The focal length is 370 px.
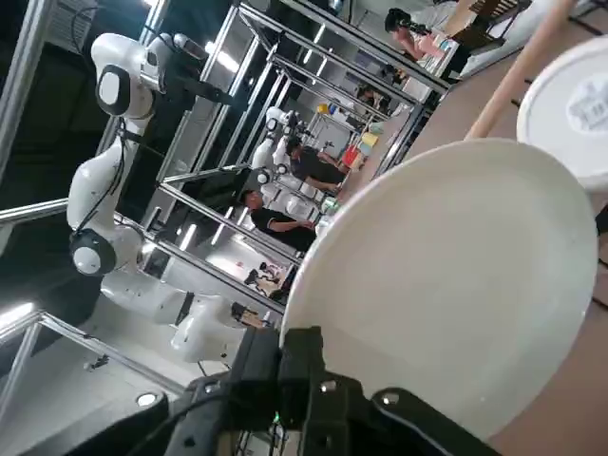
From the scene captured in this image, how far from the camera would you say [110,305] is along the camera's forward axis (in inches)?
227.73

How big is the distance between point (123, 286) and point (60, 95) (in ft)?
10.94

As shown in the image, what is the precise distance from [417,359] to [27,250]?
15.848 ft

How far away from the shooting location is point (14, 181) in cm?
330.7

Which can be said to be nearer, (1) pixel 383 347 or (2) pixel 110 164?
(1) pixel 383 347

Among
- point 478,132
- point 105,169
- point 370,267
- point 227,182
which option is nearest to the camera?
point 370,267

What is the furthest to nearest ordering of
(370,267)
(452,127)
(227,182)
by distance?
(227,182) → (452,127) → (370,267)

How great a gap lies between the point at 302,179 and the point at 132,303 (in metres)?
3.00

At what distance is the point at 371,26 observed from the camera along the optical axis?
4.52m

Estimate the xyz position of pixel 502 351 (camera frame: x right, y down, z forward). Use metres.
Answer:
(0.105, 0.064, 0.197)

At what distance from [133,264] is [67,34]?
122.57 inches

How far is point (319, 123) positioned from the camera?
575.1 cm

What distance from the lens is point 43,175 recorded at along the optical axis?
11.808ft

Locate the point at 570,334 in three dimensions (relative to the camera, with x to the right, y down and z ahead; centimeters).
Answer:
(13.5, 5.3, 18.7)

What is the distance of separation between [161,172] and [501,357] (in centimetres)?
239.1

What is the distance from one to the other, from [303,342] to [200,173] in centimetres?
290.3

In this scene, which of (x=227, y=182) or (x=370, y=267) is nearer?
(x=370, y=267)

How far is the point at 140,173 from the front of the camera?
502.2 cm

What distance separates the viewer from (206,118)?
16.256 ft

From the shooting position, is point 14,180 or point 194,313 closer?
point 194,313

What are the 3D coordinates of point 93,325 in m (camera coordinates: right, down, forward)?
(-3.329, 1.459, 5.689)

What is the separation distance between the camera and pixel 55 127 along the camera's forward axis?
3.49m

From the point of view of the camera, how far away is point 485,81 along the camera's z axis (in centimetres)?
99.3
